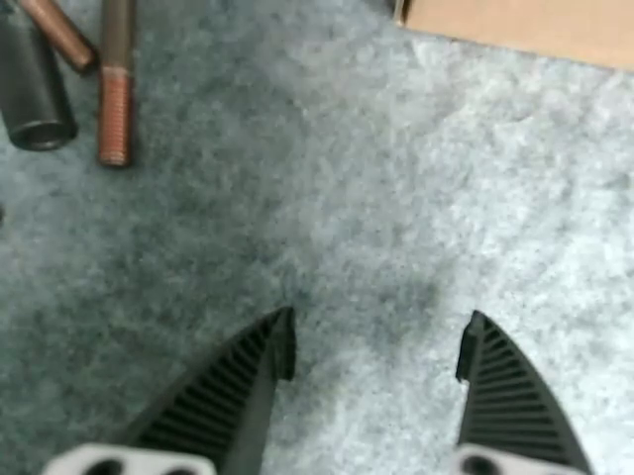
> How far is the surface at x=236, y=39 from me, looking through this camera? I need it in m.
0.143 metres
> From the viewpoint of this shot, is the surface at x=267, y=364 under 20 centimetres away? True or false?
true
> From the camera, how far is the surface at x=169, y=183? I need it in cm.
13.6 centimetres
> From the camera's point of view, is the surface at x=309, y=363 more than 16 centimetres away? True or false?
false
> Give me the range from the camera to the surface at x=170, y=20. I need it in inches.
5.6 inches
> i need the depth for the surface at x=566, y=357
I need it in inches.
5.0 inches
